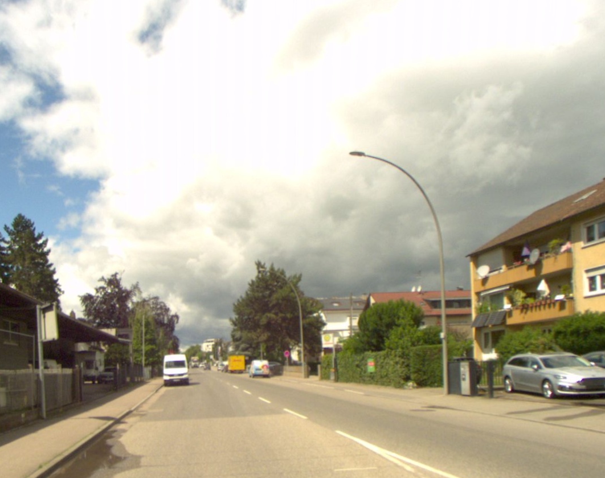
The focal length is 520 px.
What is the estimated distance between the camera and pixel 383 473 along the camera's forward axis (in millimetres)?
7188

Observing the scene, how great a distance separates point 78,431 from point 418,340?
18654mm

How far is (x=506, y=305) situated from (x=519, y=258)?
3497 mm

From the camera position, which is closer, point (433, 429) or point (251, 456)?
point (251, 456)

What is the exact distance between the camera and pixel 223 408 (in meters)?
18.3

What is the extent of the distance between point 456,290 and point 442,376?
164 feet

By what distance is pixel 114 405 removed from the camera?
20297 mm

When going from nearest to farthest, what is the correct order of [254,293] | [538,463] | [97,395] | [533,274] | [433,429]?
[538,463]
[433,429]
[97,395]
[533,274]
[254,293]

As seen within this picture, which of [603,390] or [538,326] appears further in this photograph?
[538,326]

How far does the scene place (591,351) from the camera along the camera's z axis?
28248mm

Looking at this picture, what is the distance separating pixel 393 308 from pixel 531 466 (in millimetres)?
21223

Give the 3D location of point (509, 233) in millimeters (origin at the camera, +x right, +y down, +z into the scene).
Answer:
(14303, 126, 42405)

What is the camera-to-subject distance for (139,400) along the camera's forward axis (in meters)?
23.6

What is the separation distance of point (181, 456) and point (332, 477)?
3294 mm

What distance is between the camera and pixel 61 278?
221ft

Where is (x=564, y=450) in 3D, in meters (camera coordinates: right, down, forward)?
(4.46, 3.69, 9.42)

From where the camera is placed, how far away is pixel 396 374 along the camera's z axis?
87.4 feet

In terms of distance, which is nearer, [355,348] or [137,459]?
[137,459]

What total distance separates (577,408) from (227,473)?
39.1 ft

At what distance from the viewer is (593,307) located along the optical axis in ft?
105

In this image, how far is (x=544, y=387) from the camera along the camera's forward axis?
60.4 feet

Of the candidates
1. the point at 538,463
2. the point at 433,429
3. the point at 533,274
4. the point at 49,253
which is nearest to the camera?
the point at 538,463

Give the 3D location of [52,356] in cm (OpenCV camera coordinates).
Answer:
(-1966, 871, 3708)
